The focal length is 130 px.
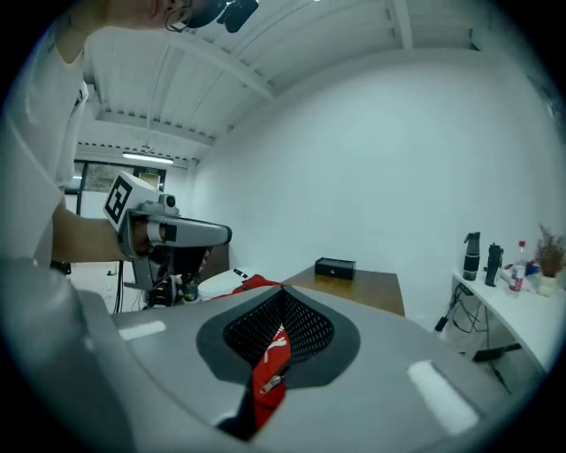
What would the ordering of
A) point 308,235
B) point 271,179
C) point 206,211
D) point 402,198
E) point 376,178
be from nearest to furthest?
1. point 402,198
2. point 376,178
3. point 308,235
4. point 271,179
5. point 206,211

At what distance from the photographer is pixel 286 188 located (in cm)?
126.1

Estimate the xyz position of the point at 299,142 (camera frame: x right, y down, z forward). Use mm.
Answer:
(149, -769, 1155)

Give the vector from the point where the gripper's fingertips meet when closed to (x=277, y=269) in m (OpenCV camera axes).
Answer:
(-0.060, 0.417, 1.224)

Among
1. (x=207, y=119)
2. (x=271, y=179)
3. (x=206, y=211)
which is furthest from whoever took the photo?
(x=206, y=211)

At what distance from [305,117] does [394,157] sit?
0.90m

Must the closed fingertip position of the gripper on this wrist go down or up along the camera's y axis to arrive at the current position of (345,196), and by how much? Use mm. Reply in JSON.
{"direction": "up", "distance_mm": 248}

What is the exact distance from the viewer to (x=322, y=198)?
1.03 meters

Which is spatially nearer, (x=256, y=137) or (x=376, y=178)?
(x=376, y=178)

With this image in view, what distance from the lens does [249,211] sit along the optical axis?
1.63 metres

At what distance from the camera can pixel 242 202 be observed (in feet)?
5.70

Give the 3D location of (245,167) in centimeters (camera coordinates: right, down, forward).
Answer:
(-52.3, -76.6, 171.3)

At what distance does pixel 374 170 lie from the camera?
776mm

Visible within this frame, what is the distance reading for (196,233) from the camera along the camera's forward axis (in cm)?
13.9

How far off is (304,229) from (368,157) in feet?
2.45

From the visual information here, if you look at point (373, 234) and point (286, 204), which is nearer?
point (373, 234)

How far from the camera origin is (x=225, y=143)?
221.3cm

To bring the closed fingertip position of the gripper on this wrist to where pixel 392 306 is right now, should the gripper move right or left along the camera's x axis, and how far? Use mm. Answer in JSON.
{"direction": "right", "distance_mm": 438}

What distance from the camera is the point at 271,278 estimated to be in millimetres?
1388

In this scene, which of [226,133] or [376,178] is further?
[226,133]

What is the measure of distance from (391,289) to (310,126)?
137.1 centimetres

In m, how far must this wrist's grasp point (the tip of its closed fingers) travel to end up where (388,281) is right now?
0.82

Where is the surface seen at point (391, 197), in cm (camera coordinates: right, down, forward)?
(69.3, -16.7, 71.9)

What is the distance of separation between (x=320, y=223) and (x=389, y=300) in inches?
27.79

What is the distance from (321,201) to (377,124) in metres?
0.74

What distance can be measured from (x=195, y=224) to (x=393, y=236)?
98.9 cm

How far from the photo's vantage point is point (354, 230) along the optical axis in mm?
877
